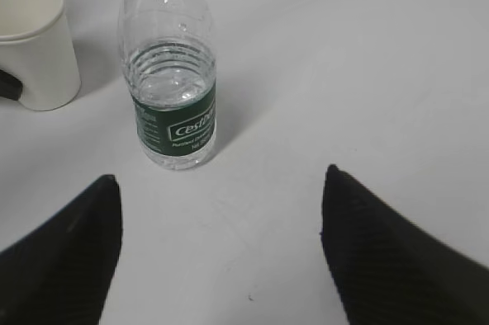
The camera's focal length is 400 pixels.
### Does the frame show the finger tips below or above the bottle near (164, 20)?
The finger tips appear below the bottle near (164, 20) in the frame.

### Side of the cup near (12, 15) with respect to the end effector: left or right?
Relative to my fingers, the cup near (12, 15) is on my left.

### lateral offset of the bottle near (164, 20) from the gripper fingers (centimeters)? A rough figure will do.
Relative to the jaws, the side-to-side position of the bottle near (164, 20) is 3 cm to the left.

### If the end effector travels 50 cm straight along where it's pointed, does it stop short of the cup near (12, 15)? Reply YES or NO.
NO

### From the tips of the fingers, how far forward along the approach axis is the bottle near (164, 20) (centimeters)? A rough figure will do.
The approach-axis offset between the TCP and the bottle near (164, 20) is 12 cm.

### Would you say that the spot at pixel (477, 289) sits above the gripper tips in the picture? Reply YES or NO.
NO.

